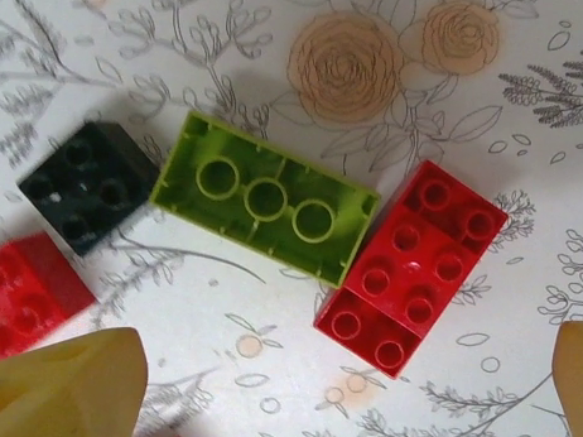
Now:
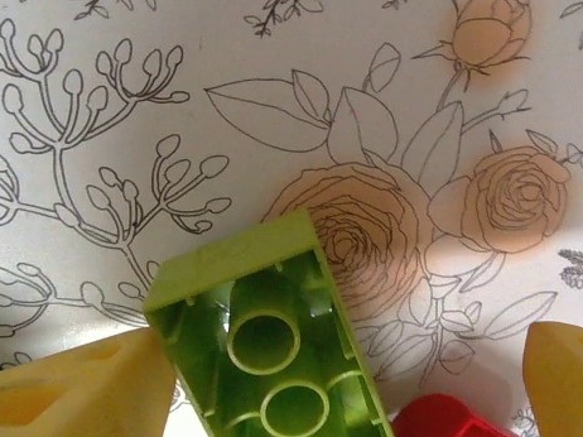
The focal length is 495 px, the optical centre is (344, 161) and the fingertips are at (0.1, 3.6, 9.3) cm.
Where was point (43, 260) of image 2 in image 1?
[163, 74]
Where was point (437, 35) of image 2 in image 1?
out of view
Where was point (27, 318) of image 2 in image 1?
[152, 111]
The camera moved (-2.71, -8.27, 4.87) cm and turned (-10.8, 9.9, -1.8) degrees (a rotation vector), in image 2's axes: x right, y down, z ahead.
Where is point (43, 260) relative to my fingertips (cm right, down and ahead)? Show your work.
In image 1: (163, 74)
Lens distortion: small
With the camera's turn undone = (163, 74) rotated by (10.8, -9.9, 1.8) degrees = (49, -47)
Parallax in y = -47 - 260 = -307 px
Pixels from centre = -47 - 161 = -208 px
Depth = (focal length * move down - pixels from centre * move ahead) / parallax = (495 * (-8.27) - (-208) * 4.87) / (-307) = (-4093.65 - (-1012.96)) / (-307) = -3080.69 / (-307) = 10.0 cm
Right of the camera = (x - centre x) * depth / focal length = (43 - 344) * 10.0 / 495 = -6.1 cm
Down from the camera = (y - centre y) * depth / focal length = (260 - 161) * 10.0 / 495 = 2.0 cm
From the fingertips = (right, down, depth) - fingertips = (-6.1, 2.0, 10.0) - (0.1, 3.6, 9.3) = (-6.2, -1.6, 0.7) cm
If I closed now, would that point be between the fingertips? no
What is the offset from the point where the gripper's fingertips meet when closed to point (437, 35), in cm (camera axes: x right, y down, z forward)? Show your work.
In image 1: out of view, so can't triangulate
Depth by eye: about 10.3 cm
Right of the camera = (x - centre x) * depth / focal length = (437 - 344) * 10.3 / 495 = 1.9 cm
Down from the camera = (y - centre y) * depth / focal length = (35 - 161) * 10.3 / 495 = -2.6 cm
From the fingertips = (right, down, depth) - fingertips = (1.9, -2.6, 10.3) - (0.1, 3.6, 9.3) = (1.8, -6.2, 1.0) cm
If I closed now, would that point be between the fingertips? no
